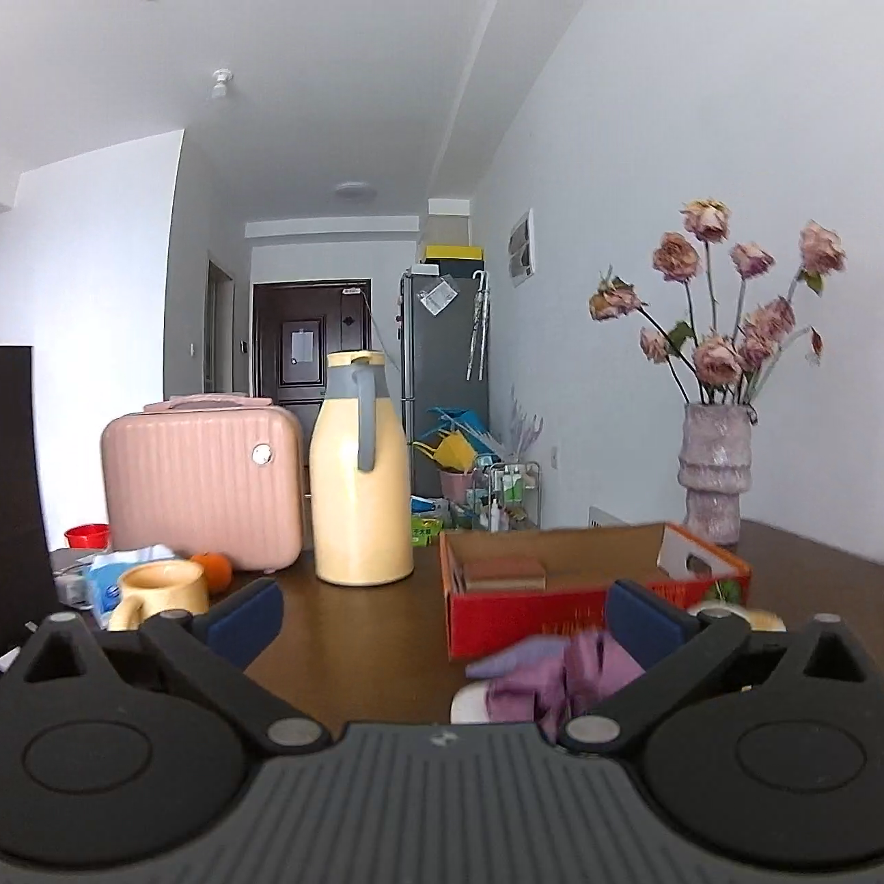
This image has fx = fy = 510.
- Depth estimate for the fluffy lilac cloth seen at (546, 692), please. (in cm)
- That's 31.9 cm.
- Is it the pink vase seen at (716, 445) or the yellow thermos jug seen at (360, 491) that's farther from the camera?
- Farther: the pink vase
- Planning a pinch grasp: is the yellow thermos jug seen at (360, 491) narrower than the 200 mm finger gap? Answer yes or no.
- yes
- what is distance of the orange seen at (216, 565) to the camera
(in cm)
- 61.2 cm or so.
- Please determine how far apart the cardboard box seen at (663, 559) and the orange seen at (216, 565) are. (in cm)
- ~61.2 cm
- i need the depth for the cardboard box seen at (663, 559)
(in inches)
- I'd say 26.4 in.
